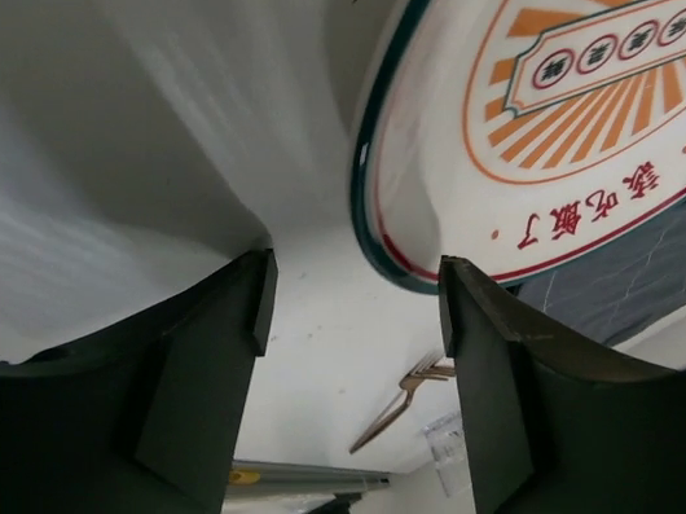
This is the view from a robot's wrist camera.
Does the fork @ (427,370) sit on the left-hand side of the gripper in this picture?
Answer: no
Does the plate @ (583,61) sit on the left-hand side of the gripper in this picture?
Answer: no
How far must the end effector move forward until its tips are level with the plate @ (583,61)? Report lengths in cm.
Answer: approximately 3 cm
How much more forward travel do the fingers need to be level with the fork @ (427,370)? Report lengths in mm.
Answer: approximately 52 mm
